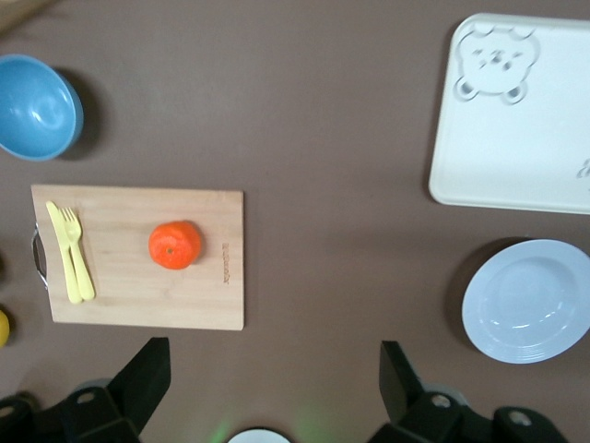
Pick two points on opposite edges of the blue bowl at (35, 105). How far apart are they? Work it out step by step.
Real size ≈ 13.2 cm
Edges: (41, 62), (41, 161)
Size in the image = 161 - 62 = 99 px
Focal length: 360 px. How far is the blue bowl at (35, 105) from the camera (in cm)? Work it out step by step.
Distance from the camera = focal length · real size / size in the image = 360 · 13.2 / 99 = 48.0 cm
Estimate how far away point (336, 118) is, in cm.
53.2
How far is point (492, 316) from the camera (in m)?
0.60
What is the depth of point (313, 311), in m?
0.61
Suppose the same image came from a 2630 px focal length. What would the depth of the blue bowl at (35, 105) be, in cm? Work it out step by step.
Distance from the camera = focal length · real size / size in the image = 2630 · 13.2 / 99 = 350.7 cm
